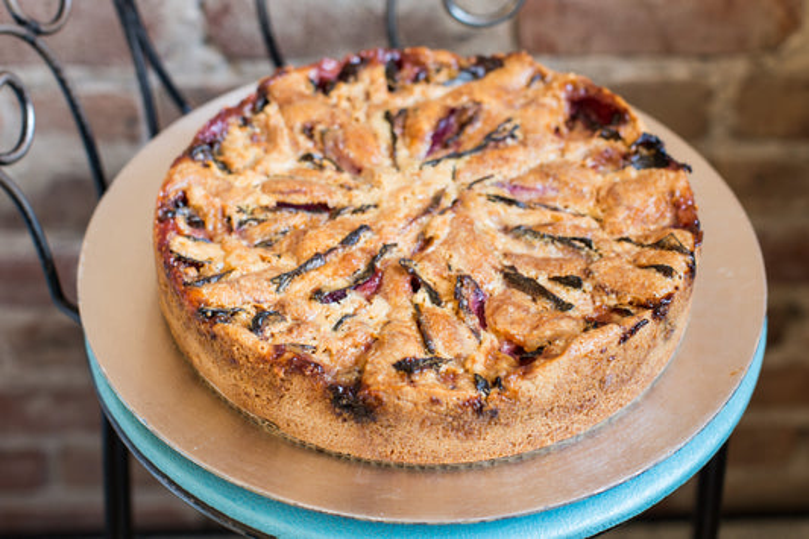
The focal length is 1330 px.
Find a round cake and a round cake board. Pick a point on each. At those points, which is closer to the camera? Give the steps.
Round cake: pixel (427, 254), depth: about 60.9 cm
Round cake board: pixel (407, 489), depth: about 53.6 cm
Compare the depths: 53.6 < 60.9
Closer to the camera: round cake board
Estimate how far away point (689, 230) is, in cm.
61.3
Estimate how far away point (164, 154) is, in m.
0.71
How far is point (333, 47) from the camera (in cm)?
90.2
